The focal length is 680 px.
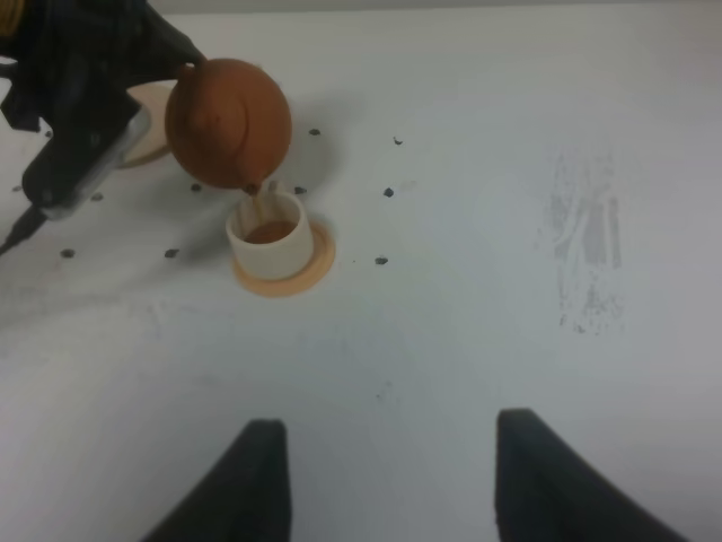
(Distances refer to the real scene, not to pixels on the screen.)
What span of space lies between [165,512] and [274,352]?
0.114m

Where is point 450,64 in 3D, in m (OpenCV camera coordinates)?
(0.085, -0.193, 0.627)

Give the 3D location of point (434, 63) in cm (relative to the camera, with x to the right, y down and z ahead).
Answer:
(7.1, -19.6, 63.2)

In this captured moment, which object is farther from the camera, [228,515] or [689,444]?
[689,444]

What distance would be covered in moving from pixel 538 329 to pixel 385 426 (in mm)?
116

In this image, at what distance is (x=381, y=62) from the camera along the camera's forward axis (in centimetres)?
64.3

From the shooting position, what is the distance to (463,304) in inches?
17.63

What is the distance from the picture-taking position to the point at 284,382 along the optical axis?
425 millimetres

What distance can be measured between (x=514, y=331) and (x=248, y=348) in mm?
172

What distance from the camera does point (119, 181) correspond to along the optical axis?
22.56 inches

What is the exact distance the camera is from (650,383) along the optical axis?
1.296 ft

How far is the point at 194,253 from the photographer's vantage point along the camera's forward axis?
0.508m

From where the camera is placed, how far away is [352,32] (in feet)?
2.243

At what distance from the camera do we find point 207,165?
405 mm

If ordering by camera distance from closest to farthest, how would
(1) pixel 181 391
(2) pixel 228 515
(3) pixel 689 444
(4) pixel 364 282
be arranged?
(2) pixel 228 515 → (3) pixel 689 444 → (1) pixel 181 391 → (4) pixel 364 282

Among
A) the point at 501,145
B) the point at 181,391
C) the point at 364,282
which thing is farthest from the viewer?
the point at 501,145

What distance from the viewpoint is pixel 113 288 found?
494mm

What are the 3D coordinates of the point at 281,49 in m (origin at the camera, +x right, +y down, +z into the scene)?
(-0.077, -0.225, 0.679)

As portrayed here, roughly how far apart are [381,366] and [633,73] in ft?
1.166

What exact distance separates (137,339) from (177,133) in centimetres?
14.8

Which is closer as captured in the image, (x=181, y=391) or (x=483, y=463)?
(x=483, y=463)

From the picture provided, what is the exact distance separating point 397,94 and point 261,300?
0.811 ft

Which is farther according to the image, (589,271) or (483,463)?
(589,271)
